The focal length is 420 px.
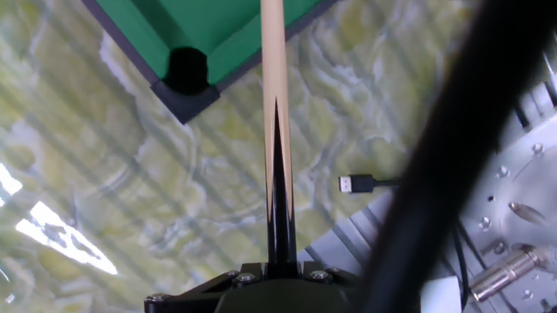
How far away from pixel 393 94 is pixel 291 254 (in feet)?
1.007

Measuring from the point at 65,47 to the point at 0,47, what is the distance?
54 millimetres

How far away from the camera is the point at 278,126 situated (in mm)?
168

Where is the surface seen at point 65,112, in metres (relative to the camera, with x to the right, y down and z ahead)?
(-0.198, -0.041, 0.394)

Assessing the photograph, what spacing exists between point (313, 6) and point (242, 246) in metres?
0.271

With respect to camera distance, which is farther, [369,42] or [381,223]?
[381,223]

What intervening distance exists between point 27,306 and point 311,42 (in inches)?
16.33

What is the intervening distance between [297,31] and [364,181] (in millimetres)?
184

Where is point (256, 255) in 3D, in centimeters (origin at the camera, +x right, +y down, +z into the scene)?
(-2.5, 11.3, 47.6)

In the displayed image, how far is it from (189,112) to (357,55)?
0.584 ft

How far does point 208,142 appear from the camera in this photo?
0.422 metres

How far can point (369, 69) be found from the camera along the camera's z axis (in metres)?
0.416

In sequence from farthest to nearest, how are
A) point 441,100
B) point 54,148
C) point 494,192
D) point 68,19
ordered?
point 494,192 > point 441,100 > point 54,148 > point 68,19

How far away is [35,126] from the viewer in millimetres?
395

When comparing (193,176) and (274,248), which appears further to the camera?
(193,176)

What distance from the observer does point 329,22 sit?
1.296 ft

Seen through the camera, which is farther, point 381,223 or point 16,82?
point 381,223

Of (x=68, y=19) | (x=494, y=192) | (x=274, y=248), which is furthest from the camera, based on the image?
(x=494, y=192)

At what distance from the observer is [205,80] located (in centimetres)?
33.3

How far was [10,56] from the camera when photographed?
371 millimetres

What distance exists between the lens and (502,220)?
1.581ft

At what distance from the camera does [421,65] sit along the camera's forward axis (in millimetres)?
421

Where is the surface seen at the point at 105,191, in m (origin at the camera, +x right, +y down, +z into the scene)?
(-0.175, 0.036, 0.426)
